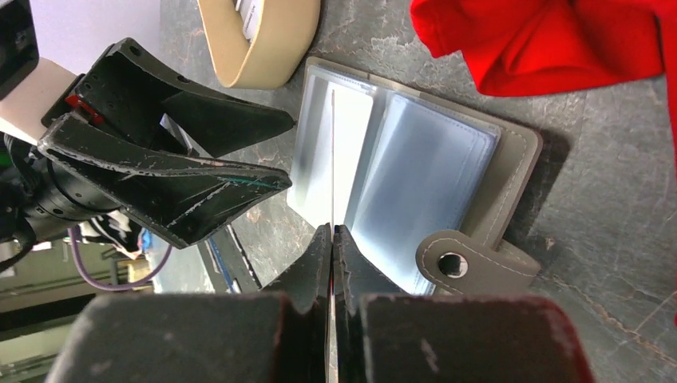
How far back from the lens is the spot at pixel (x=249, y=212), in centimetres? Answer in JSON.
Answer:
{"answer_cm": 35}
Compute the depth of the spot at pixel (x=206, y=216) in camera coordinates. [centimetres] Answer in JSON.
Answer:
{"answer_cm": 22}
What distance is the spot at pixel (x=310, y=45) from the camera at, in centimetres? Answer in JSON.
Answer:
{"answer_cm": 23}
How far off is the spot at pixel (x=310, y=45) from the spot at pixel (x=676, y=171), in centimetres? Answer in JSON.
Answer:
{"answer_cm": 20}
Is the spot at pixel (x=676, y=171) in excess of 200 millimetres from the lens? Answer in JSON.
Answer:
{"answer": false}
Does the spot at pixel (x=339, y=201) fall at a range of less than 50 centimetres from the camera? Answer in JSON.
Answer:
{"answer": true}
